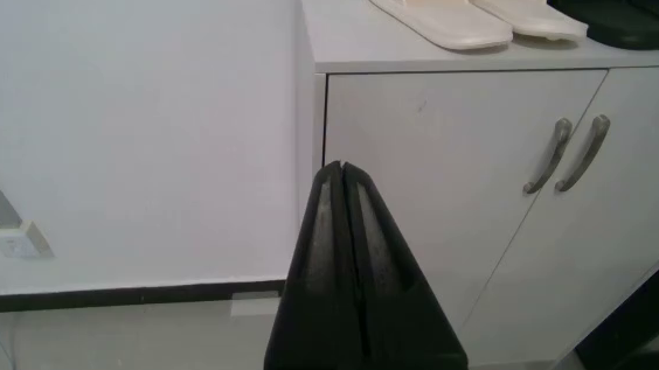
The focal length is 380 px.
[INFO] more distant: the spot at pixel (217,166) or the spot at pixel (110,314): the spot at pixel (110,314)
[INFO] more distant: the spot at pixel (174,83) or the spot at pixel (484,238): the spot at pixel (174,83)
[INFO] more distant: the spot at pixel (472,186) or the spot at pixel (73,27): the spot at pixel (73,27)
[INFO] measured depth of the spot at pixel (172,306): 0.986 metres
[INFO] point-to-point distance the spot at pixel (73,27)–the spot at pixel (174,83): 0.159 metres
